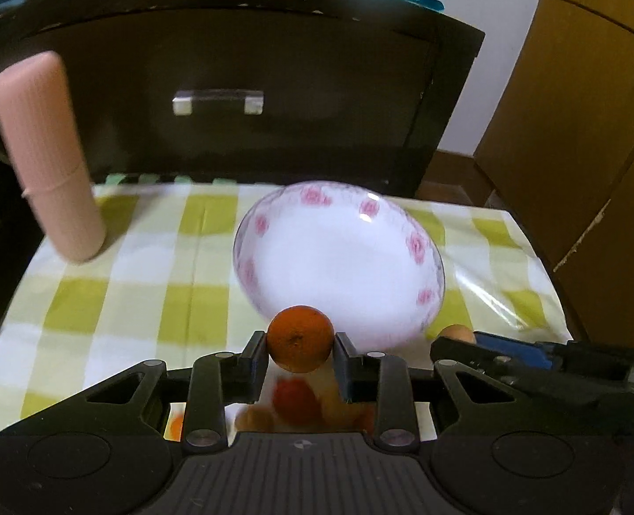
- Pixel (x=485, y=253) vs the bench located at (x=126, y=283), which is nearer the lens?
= bench located at (x=126, y=283)
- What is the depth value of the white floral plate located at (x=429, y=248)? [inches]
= 11.8
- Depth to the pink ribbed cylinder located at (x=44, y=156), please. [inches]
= 6.7
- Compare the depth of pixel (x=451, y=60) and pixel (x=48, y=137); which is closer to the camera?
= pixel (x=48, y=137)
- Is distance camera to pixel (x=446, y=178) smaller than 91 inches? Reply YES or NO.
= YES
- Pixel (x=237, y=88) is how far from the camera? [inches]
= 11.9
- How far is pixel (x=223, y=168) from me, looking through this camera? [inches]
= 14.8
